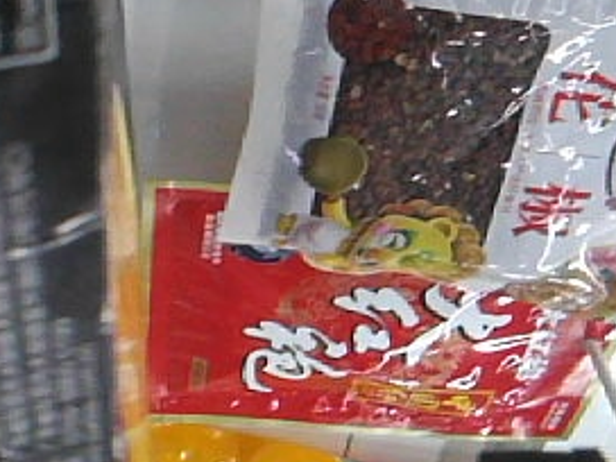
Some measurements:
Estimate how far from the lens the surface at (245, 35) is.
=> 467 mm
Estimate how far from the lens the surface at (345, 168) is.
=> 391 mm
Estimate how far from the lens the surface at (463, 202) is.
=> 405 mm
